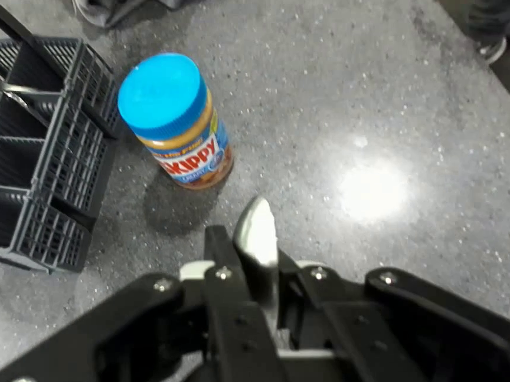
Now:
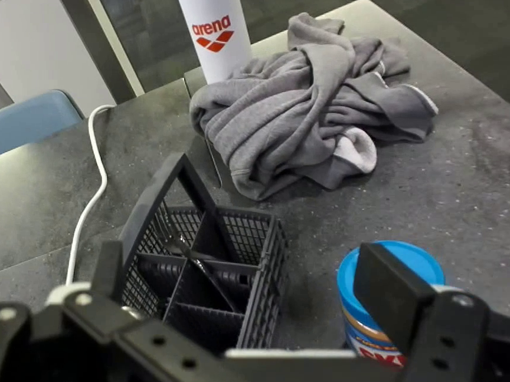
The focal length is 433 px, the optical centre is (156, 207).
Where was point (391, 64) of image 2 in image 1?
out of view
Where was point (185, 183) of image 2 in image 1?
out of view
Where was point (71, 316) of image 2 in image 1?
on the gripper
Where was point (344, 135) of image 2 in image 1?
out of view
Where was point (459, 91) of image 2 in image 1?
out of view
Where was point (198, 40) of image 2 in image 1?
out of view
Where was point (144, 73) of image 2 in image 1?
out of view
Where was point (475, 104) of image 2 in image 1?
out of view
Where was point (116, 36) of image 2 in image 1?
out of view
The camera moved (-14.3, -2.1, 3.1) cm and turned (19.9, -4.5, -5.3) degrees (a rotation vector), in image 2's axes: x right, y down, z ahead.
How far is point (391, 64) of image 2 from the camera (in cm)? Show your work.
Match in image 1: out of view, so can't triangulate
Estimated depth ≈ 64.7 cm
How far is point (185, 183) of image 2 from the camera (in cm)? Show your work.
Match in image 1: out of view, so can't triangulate
Estimated depth ≈ 42.3 cm
